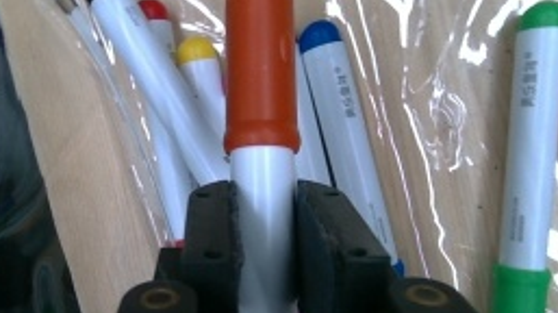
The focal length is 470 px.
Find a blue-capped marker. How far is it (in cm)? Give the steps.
Pixel: (333, 90)
Opposite edges: (329, 155), (367, 145)
Span in pixels = √((367 − 329)² + (155 − 145)²) = 39 px
Actual span ≈ 1.3 cm
Distance = focal length × actual span ÷ span in pixels = 470 × 1.3 ÷ 39 = 15.7 cm
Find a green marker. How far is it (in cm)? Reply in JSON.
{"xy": [522, 277], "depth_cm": 15.8}
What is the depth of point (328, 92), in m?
0.163
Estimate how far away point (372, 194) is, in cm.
16.4
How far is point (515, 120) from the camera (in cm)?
15.9
